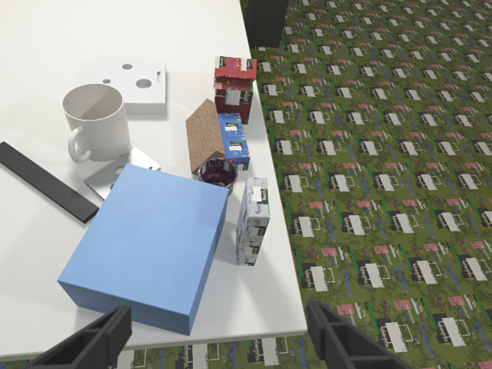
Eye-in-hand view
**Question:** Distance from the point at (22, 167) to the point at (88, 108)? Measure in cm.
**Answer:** 15.6

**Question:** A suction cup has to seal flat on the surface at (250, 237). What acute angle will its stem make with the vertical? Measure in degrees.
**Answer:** 90

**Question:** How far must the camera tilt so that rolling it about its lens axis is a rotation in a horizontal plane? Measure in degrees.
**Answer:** 38

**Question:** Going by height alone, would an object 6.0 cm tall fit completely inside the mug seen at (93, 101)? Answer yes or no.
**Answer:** Yes.

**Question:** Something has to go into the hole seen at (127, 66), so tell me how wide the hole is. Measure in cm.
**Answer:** 2.3

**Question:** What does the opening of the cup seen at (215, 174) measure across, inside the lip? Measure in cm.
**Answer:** 6.2

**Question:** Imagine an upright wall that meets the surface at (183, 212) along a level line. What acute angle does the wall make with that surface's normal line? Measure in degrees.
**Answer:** 0

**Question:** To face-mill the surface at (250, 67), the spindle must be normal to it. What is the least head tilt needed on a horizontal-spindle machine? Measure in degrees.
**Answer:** 45

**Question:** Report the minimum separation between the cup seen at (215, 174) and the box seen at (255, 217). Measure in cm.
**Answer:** 5.1

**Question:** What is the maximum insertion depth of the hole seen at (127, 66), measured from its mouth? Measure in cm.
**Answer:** 1.3

